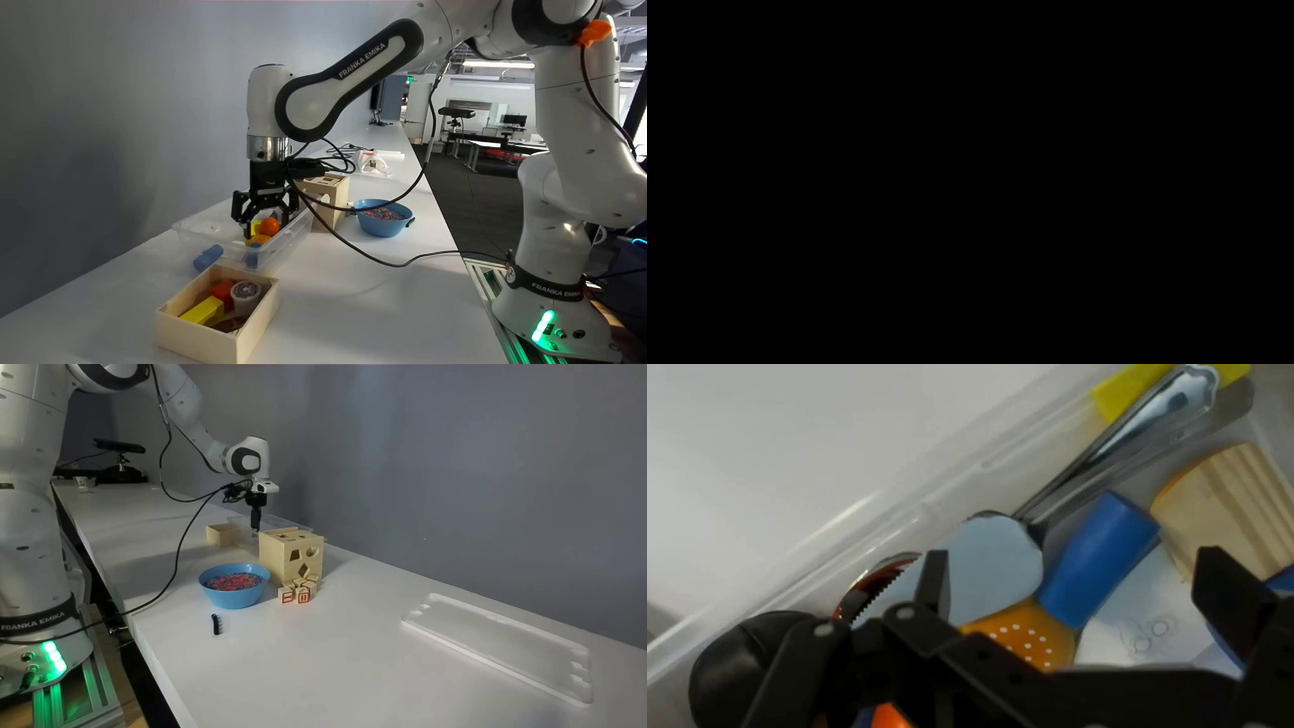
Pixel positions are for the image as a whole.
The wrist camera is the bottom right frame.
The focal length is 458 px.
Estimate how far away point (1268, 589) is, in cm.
12.7
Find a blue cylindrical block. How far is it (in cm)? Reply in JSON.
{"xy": [1098, 559], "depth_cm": 21.4}
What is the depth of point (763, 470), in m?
0.22
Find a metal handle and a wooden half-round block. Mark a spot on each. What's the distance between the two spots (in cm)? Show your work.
Metal handle: at (1150, 416), depth: about 20.1 cm
Wooden half-round block: at (1239, 506), depth: about 22.3 cm
Gap across the image: about 6.5 cm
Depth gap = 22.3 - 20.1 = 2.2 cm
Distance = sqrt(gap across the image^2 + depth gap^2) = sqrt(6.5^2 + 2.2^2) = 6.9 cm
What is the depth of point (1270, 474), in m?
0.22
